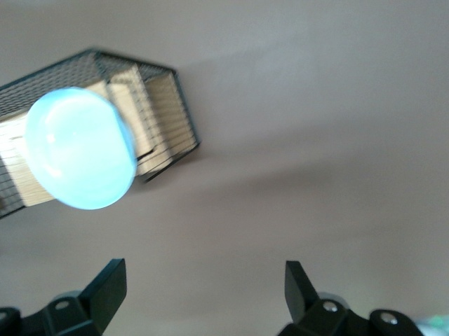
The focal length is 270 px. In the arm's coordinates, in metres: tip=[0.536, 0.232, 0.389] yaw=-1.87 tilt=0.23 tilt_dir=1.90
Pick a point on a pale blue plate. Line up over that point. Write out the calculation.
Pale blue plate: at (80, 143)
Going straight down, the gripper lands at: (256, 149)
Gap right in the image: about -0.260 m
Gap up in the image: about 0.036 m
Image right, in the arm's axes = (cos(yaw), sin(yaw)) = (cos(-1.87), sin(-1.87)) = (-0.295, -0.956)
Image up, in the arm's axes = (-sin(yaw), cos(yaw)) = (0.956, -0.295)
Move = gap right * image right + gap up * image up = -0.260 * (-0.295, -0.956) + 0.036 * (0.956, -0.295) = (0.111, 0.238) m
New position = tip + move = (0.536, 0.232) + (0.111, 0.238) = (0.647, 0.470) m
Distance to move = sqrt(0.111^2 + 0.238^2) = 0.263 m
Lined up before moving (within 0.02 m)? 0.263 >= 0.02, so no
